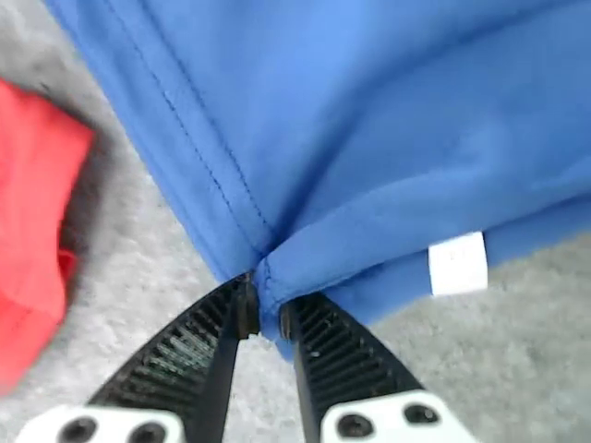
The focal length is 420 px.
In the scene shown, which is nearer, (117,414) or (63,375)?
(117,414)

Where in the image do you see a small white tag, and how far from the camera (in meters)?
[457,263], 0.118 meters

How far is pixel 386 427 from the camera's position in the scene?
0.072 metres

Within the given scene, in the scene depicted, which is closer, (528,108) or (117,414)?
(117,414)

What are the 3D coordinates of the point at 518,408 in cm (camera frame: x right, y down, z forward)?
(7.5, 6.2, 13.9)

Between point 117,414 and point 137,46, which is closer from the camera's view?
point 117,414

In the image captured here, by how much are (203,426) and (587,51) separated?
12.2 cm

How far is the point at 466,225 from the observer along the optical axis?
0.372ft

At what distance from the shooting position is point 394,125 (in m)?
0.110

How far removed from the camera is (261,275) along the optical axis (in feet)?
0.397

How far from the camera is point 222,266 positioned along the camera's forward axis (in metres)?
0.126

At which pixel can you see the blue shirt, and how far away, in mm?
(369, 138), 112 mm

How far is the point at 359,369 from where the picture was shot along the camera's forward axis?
88 mm

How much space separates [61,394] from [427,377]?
132 mm

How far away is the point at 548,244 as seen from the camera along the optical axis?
117 millimetres

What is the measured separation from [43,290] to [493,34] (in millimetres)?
149

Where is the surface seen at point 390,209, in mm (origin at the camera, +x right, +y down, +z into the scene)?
(26, -4, 113)

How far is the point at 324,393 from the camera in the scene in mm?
81

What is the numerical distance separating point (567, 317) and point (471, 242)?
0.149ft
